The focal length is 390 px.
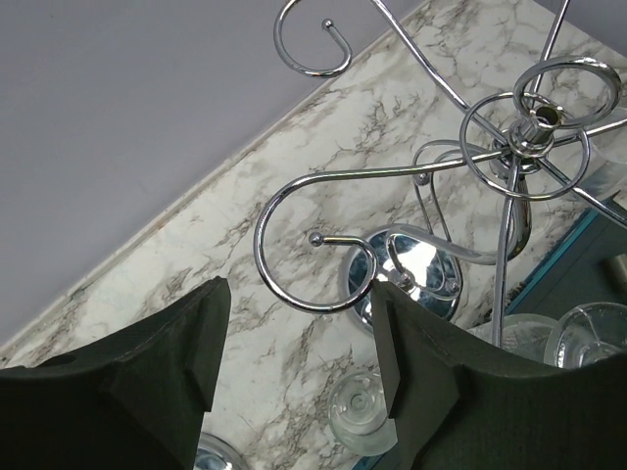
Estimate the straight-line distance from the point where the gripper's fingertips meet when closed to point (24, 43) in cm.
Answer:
28.8

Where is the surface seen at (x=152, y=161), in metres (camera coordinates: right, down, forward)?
(-0.193, -0.093, 0.450)

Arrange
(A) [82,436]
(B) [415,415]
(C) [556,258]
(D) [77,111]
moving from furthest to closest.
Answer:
(C) [556,258], (D) [77,111], (B) [415,415], (A) [82,436]

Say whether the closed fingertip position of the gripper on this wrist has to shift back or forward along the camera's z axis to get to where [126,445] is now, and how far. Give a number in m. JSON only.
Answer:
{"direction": "back", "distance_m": 0.077}

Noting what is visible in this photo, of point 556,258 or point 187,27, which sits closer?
point 187,27

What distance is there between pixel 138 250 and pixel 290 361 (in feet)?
0.81

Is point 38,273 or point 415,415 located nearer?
point 415,415

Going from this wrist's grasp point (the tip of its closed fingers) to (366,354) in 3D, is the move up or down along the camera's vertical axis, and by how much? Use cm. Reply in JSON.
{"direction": "down", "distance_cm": 11.7}

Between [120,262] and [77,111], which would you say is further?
[120,262]

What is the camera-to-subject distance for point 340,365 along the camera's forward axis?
451 mm

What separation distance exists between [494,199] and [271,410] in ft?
1.27

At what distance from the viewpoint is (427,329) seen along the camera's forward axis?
92 mm

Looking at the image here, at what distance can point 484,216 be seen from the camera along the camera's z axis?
500mm

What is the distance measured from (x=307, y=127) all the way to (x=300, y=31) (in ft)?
0.41

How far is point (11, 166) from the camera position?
331 millimetres

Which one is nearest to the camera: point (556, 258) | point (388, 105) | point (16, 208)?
point (16, 208)

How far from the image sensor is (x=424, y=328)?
0.09m

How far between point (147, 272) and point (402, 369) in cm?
46.1

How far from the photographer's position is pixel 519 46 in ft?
1.91

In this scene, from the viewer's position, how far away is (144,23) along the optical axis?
0.33 m

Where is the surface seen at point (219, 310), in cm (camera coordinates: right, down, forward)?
(-3.5, 2.5, 13.7)

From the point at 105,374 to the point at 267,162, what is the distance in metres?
0.49

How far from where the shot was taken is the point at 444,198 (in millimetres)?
510

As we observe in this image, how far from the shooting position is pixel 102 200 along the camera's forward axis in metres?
0.44

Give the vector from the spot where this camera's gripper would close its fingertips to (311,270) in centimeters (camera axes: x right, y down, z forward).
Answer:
(0.0, 2.0, 33.8)

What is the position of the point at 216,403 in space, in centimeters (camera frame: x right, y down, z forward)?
(-11.7, 19.0, 44.3)

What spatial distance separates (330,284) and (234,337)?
0.438 feet
